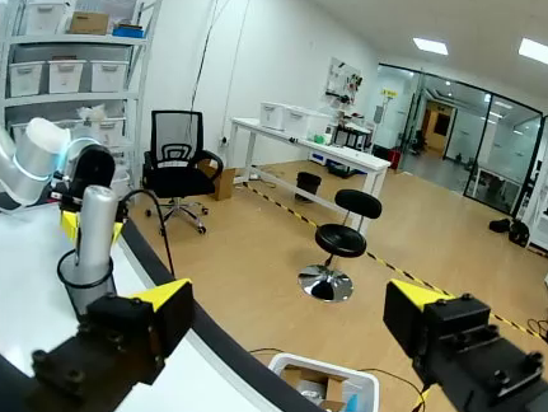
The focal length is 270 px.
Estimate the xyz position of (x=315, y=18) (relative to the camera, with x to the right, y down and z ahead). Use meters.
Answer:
(0.615, -2.820, 3.293)

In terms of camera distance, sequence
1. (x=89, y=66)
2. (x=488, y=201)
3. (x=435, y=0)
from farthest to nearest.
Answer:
(x=488, y=201) > (x=435, y=0) > (x=89, y=66)

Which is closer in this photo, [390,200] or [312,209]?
[312,209]

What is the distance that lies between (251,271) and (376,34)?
4763mm

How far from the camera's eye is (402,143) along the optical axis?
517.4 centimetres

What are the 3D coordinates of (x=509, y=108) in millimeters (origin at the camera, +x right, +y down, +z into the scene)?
(4965, -1953, 3727)

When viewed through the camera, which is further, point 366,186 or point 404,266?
point 404,266

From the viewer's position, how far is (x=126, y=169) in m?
2.11

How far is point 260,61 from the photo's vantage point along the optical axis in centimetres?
294.1

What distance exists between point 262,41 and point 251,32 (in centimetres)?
22.0

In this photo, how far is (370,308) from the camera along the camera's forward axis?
5.026 feet

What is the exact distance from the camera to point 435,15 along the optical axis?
8.058 ft

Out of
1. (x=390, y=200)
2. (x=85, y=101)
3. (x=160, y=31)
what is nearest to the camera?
(x=85, y=101)

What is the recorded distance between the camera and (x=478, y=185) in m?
4.45

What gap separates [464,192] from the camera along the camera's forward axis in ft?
15.19

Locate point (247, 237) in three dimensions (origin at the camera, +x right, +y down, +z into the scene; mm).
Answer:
(-209, 245, 2093)

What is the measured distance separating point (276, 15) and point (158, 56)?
1.69 metres

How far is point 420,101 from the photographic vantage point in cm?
483.0

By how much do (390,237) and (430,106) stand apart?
412.5 centimetres

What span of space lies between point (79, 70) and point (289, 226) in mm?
2113

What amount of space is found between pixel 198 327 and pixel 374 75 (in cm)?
621.0

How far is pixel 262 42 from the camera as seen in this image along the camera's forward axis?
284.0 centimetres

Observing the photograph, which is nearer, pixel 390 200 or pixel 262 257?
pixel 262 257
